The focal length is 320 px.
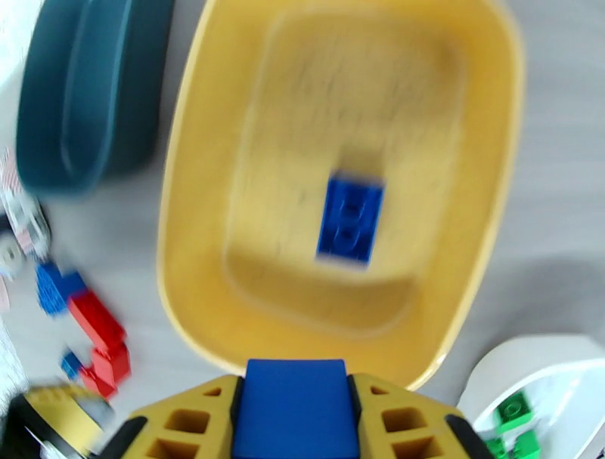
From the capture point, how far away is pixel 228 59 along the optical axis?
0.159 m

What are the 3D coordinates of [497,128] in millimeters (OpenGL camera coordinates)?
(91, 48, -119)

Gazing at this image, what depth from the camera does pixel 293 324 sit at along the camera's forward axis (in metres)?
0.213

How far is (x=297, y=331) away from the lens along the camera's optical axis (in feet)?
0.681

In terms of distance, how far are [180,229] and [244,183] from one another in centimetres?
5.5

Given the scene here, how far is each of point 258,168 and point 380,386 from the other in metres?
0.161

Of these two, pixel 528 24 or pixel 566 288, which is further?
pixel 566 288

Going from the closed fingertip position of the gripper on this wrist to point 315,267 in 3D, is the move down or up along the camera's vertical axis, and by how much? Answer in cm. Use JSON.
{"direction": "up", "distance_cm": 2.6}

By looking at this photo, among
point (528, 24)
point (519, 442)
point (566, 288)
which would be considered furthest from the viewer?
point (519, 442)

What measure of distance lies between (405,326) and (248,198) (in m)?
0.132

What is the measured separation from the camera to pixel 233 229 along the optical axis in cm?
21.9

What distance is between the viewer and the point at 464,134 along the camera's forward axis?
161 millimetres

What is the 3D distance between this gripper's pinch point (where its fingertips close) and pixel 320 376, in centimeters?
1.0

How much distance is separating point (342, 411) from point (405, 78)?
0.583 ft

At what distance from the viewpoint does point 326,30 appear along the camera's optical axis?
173mm

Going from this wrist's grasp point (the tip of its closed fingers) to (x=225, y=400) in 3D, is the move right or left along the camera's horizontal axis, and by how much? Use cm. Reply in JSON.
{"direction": "left", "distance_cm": 2.2}

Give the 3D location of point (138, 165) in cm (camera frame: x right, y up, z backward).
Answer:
(-12.5, 5.1, -21.7)

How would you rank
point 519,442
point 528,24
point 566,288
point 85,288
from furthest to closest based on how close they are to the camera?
point 85,288
point 519,442
point 566,288
point 528,24

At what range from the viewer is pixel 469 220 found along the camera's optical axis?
13.9 centimetres

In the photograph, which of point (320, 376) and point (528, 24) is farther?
point (528, 24)

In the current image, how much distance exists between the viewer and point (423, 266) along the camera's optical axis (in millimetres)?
187

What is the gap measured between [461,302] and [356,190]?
8.1 cm

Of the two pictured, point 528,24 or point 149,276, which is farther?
point 149,276

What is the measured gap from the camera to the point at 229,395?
75 millimetres

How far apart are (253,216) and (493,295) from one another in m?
0.177

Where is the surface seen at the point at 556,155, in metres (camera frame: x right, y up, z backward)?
(0.177, 0.054, -0.158)

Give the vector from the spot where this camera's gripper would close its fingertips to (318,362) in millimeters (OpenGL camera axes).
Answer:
(3, 10, -1)
